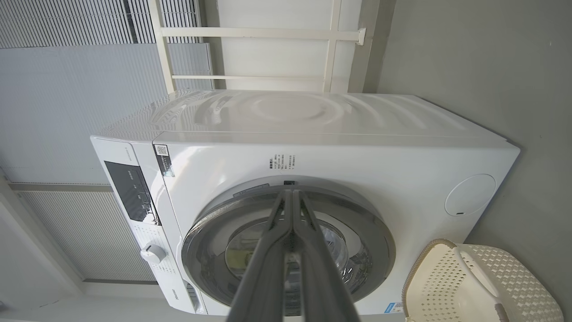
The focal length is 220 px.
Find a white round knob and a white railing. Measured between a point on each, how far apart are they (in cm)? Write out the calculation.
White round knob: pixel (153, 254), depth ≈ 48.7 cm
White railing: pixel (332, 35), depth ≈ 94.9 cm
Offset in the image plane ≈ 91.5 cm
Depth offset = 94.9 − 48.7 = 46.2 cm
Total distance = √(offset in the image plane² + depth offset²) = √(91.5² + 46.2²) = 102.5 cm
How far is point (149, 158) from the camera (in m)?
0.376
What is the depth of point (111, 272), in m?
1.798
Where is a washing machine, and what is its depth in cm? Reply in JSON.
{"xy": [398, 168], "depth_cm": 39.8}
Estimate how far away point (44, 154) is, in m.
1.216
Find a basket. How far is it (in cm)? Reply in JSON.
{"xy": [452, 271], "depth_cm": 49.6}
